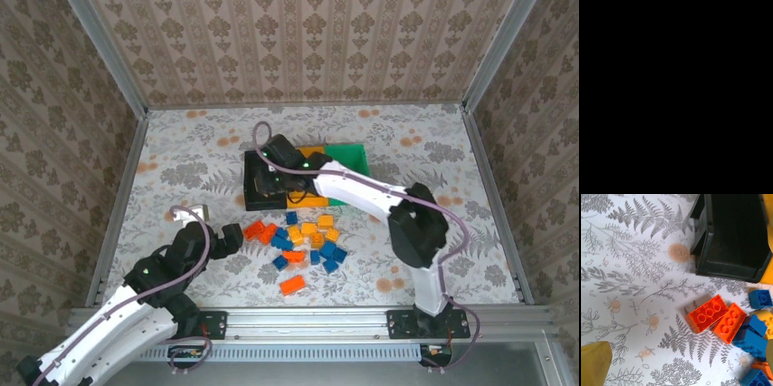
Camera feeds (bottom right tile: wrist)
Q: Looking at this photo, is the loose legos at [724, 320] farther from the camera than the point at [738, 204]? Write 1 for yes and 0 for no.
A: 0
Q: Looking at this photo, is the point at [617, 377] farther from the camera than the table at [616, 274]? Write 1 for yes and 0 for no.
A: 0
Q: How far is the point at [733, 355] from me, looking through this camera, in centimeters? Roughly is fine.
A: 24 cm
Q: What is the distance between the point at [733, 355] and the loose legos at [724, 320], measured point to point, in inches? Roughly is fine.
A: 2 in
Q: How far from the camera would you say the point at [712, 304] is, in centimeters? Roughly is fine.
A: 24 cm
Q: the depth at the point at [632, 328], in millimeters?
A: 218 mm
